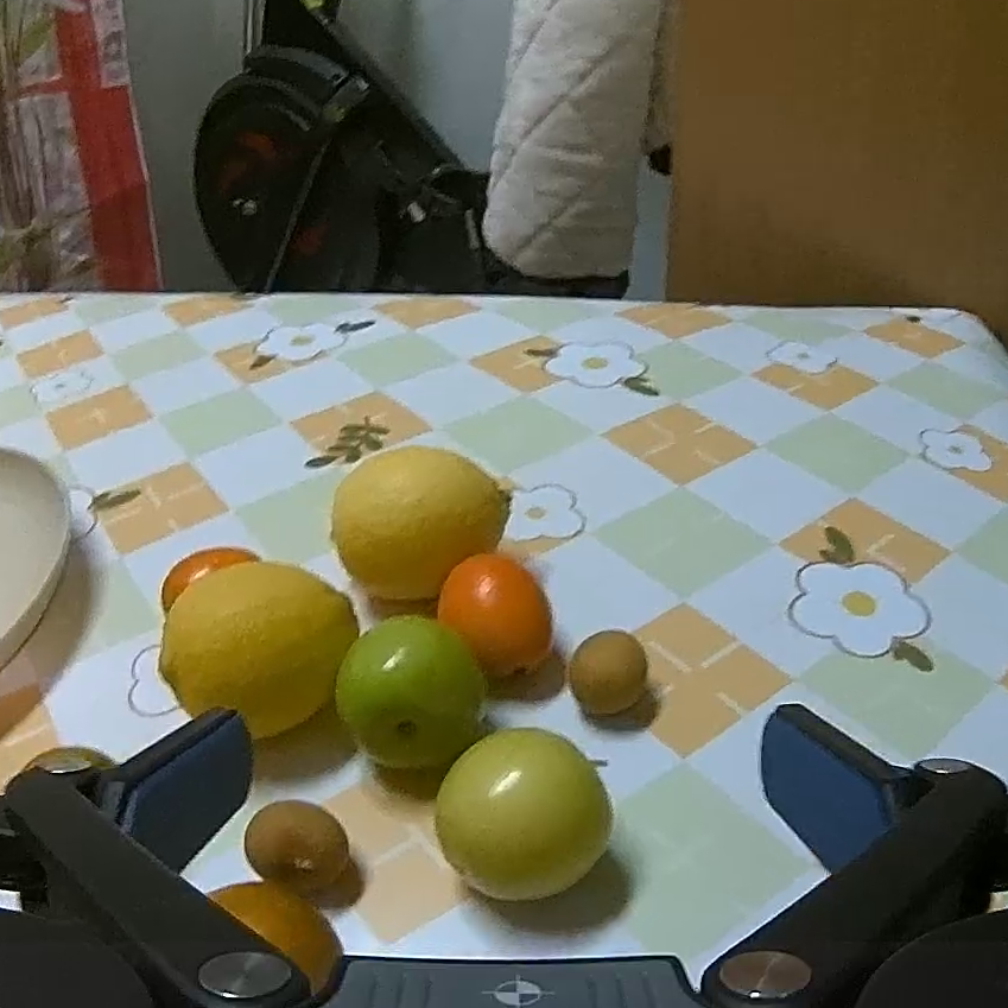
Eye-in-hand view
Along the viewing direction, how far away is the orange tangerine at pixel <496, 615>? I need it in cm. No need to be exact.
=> 29 cm
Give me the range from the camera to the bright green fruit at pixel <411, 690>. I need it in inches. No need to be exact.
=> 10 in
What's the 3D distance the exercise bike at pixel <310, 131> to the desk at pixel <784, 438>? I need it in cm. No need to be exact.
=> 107 cm
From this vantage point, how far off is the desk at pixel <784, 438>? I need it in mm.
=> 425 mm
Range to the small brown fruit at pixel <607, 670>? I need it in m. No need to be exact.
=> 0.28 m
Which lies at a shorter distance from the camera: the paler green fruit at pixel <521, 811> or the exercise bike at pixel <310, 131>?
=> the paler green fruit
